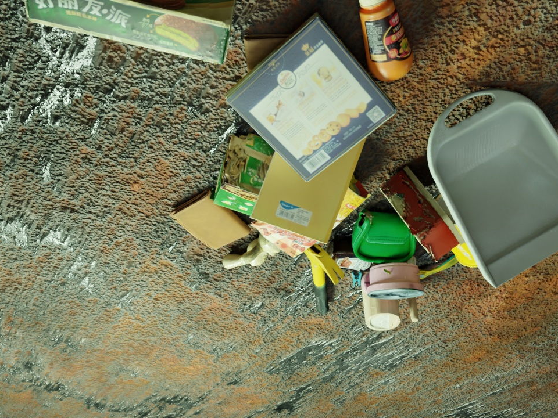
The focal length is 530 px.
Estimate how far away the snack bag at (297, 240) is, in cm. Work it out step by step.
Opposite edges: (264, 237), (368, 192)
Actual span ≈ 21.1 cm
Span in the image = √((368 − 264)² + (237 − 192)²) = 113 px
Distance = focal length × actual span ÷ span in the image = 530 × 21.1 ÷ 113 = 99.0 cm
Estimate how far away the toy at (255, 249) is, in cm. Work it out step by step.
Opposite edges: (227, 268), (270, 242)
Actual span ≈ 10.7 cm
Span in the image = √((270 − 227)² + (268 − 242)²) = 50 px
Distance = focal length × actual span ÷ span in the image = 530 × 10.7 ÷ 50 = 113.4 cm
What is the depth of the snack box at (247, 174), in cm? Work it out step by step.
Opposite edges: (255, 134), (230, 209)
Actual span ≈ 13.7 cm
Span in the image = √((255 − 230)² + (209 − 134)²) = 79 px
Distance = focal length × actual span ÷ span in the image = 530 × 13.7 ÷ 79 = 91.9 cm
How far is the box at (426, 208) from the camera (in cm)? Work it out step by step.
Opposite edges: (391, 177), (450, 250)
Actual span ≈ 16.6 cm
Span in the image = √((450 − 391)² + (250 − 177)²) = 94 px
Distance = focal length × actual span ÷ span in the image = 530 × 16.6 ÷ 94 = 93.6 cm
